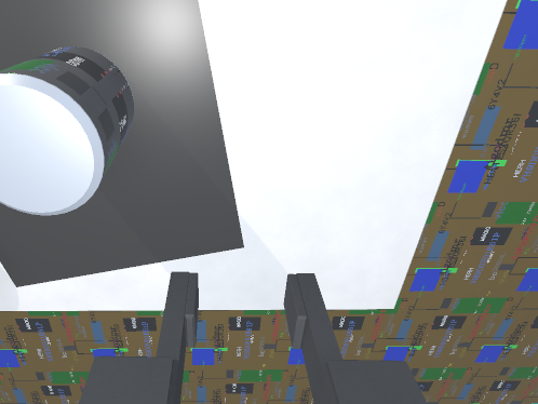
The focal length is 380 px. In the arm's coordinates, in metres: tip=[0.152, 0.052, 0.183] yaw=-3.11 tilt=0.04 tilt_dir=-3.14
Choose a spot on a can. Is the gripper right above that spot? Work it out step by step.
Can: pixel (43, 130)
Where the gripper would land: (217, 93)
Error right in the image ~ -0.086 m
Error up in the image ~ 0.006 m (as if seen from straight overhead; perspective puts the point's pixel below the landing spot)
Image right, in the arm's axes = (cos(yaw), sin(yaw)) = (cos(-3.11), sin(-3.11)) = (-1.000, -0.032)
Image up, in the arm's axes = (-sin(yaw), cos(yaw)) = (0.032, -1.000)
Move = error right * image right + error up * image up = -0.086 * (-1.000, -0.032) + 0.006 * (0.032, -1.000) = (0.086, -0.003) m
Target = tip + move = (0.152, 0.052) + (0.086, -0.003) = (0.238, 0.049) m
Distance to move = sqrt(0.086**2 + (-0.003)**2) = 0.086 m
Lined up (within 0.02 m)? 0.086 >= 0.02, so no
